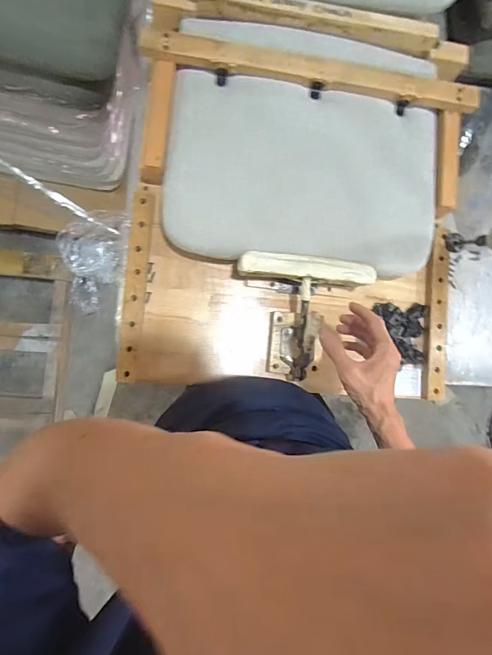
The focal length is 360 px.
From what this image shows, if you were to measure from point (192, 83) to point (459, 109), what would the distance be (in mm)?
429

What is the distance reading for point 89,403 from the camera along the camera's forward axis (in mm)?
1274

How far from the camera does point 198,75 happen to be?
567 millimetres

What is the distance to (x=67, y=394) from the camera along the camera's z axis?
1283mm

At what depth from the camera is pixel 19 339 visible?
119.6 cm

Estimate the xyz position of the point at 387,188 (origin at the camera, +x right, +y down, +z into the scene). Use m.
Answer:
(0.228, -0.224, 0.587)

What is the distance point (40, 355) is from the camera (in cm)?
126.0

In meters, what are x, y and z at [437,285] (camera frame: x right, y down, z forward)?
(0.331, -0.073, 0.631)

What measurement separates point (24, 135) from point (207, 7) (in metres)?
0.663

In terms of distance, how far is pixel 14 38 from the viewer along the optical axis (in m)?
0.696

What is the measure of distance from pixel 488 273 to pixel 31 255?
1.230 meters

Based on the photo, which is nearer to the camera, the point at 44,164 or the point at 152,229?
the point at 152,229

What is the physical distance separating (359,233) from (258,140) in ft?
0.702

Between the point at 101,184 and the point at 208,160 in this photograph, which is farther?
the point at 101,184

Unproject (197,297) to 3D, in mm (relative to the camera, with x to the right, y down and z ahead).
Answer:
(-80, -50, 601)

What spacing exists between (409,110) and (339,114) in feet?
0.407

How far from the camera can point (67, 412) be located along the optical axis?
125.3 cm

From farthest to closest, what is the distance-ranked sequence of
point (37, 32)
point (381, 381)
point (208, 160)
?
point (37, 32)
point (208, 160)
point (381, 381)

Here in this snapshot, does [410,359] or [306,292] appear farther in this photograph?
[410,359]

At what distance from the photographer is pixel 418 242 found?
0.591m

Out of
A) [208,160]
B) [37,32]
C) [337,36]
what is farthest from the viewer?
[37,32]

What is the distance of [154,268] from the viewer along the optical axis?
0.583 metres

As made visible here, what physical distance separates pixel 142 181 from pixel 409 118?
455mm
